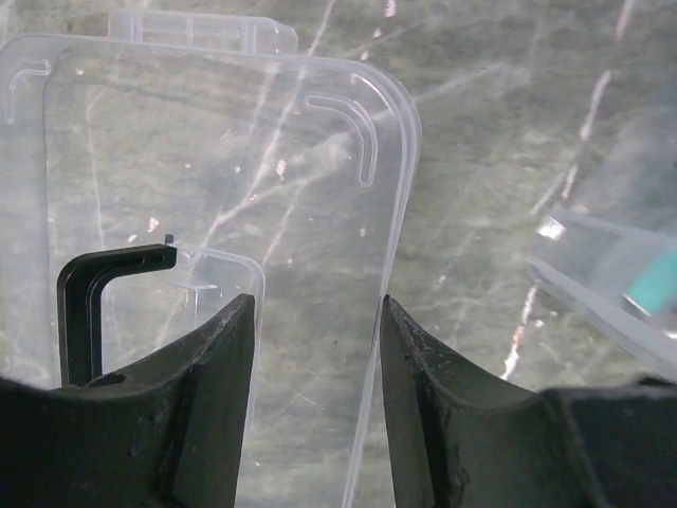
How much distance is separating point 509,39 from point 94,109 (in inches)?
7.32

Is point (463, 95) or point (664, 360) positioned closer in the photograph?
point (463, 95)

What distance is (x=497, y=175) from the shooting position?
0.195m

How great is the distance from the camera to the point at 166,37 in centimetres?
17.6

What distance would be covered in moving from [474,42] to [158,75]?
13.9 cm

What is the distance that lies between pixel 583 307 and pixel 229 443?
0.192 meters

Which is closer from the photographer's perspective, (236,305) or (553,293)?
(236,305)

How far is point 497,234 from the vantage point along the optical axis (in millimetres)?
202

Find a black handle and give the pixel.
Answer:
(90, 307)

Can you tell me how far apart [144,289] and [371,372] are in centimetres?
12.4

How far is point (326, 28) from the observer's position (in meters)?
0.176

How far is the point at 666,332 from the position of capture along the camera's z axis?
219mm

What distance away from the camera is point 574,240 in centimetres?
20.4

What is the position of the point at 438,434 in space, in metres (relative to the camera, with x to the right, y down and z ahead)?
(0.015, 0.027, 0.062)

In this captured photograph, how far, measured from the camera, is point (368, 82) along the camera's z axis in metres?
0.183

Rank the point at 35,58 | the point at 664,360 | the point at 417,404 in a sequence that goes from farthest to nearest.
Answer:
the point at 664,360 → the point at 35,58 → the point at 417,404

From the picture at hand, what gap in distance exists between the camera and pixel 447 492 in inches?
2.59

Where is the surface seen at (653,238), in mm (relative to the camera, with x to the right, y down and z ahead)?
(158, -9, 205)
